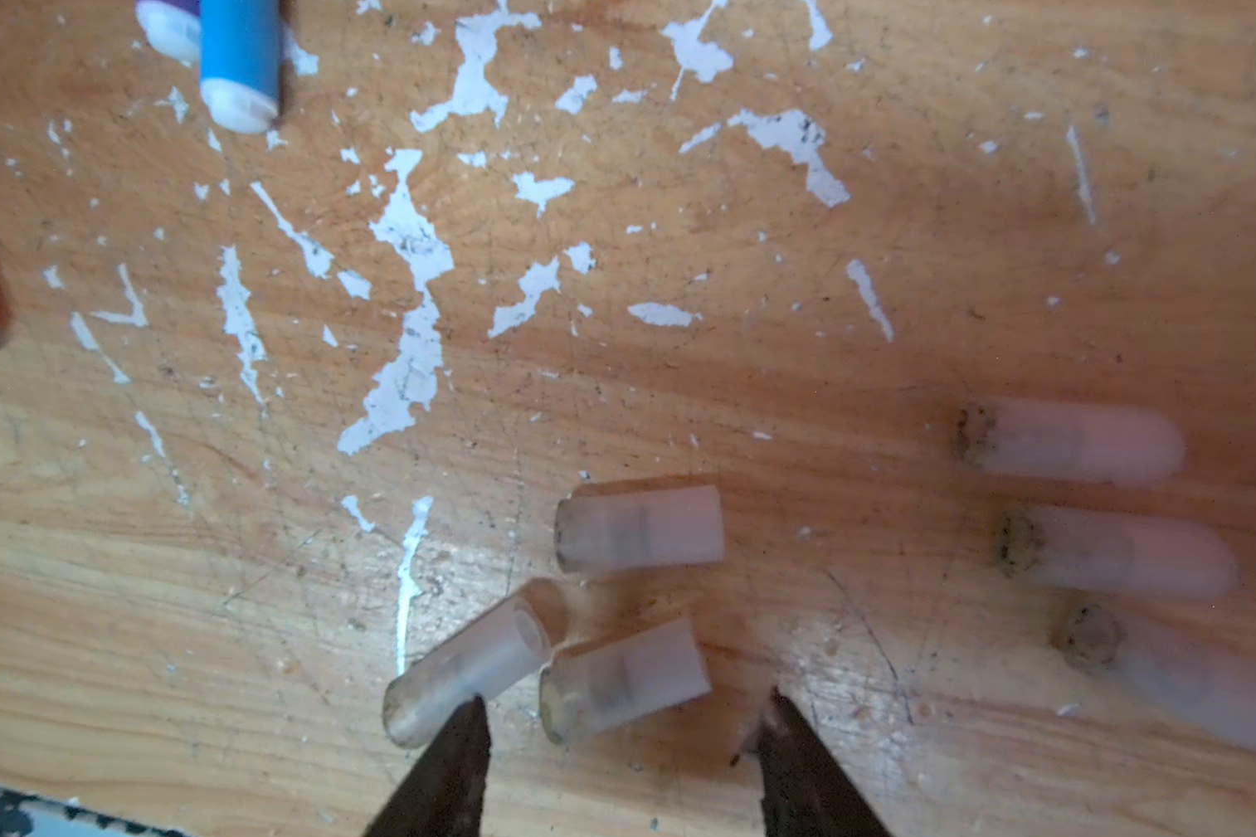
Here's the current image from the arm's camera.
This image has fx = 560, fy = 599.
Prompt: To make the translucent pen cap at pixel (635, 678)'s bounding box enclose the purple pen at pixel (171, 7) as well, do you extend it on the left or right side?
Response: left

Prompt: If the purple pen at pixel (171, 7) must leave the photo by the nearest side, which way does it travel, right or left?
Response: left

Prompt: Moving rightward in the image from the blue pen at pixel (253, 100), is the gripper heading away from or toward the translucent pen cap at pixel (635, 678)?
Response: toward

